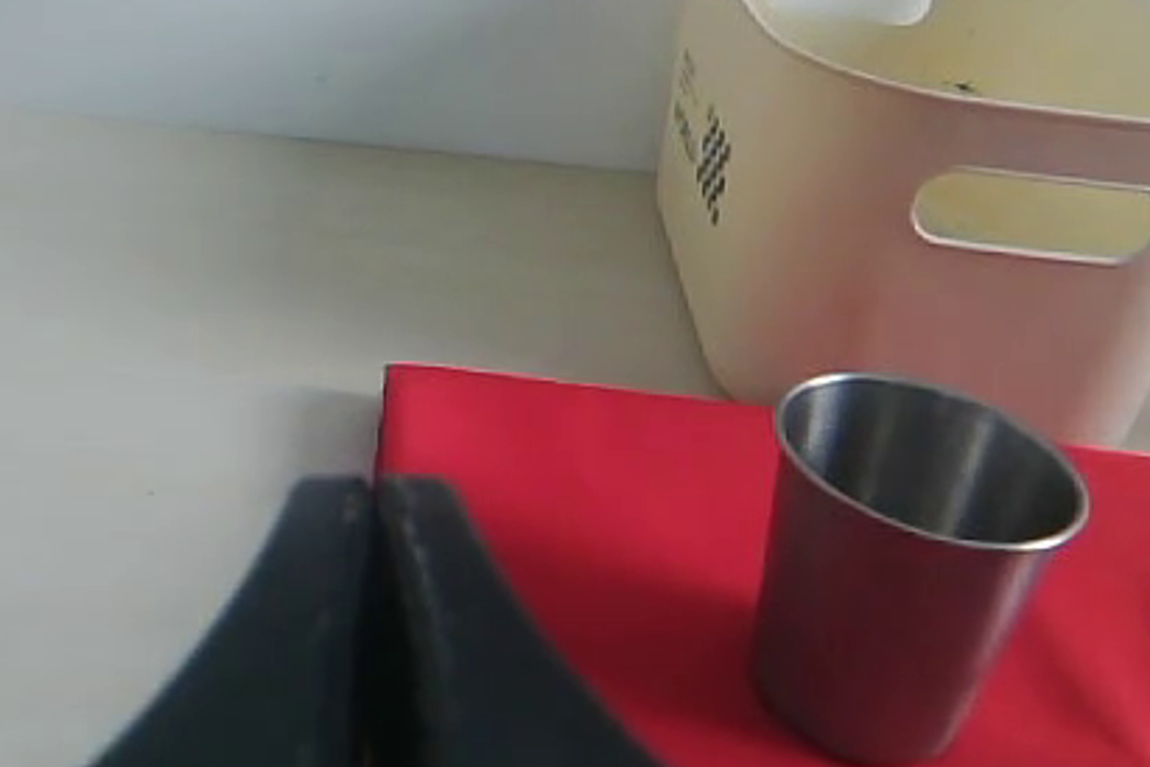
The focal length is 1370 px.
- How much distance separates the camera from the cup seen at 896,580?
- 33.0 centimetres.
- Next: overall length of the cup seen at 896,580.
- 10.0 centimetres.
